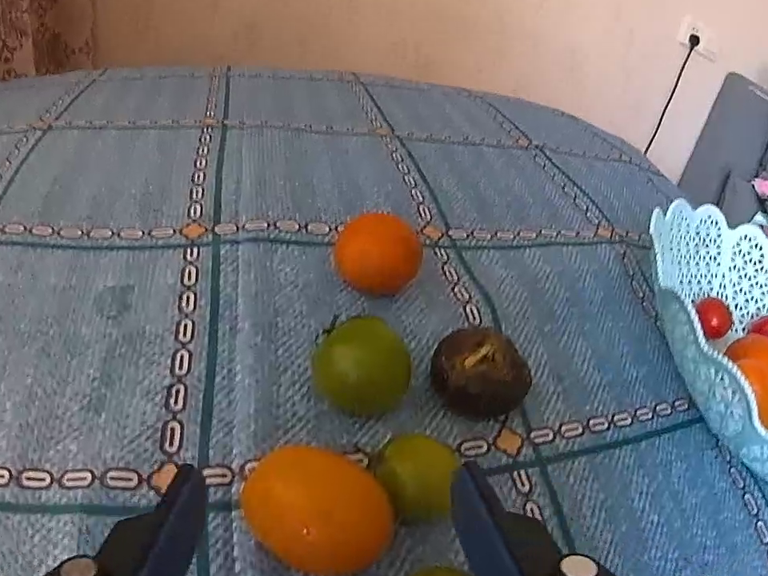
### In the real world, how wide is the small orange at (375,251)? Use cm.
3.7 cm.

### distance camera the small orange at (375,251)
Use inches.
8.1 in.

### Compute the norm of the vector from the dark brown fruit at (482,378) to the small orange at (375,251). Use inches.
2.8 in.

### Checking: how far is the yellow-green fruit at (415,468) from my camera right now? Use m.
0.144 m.

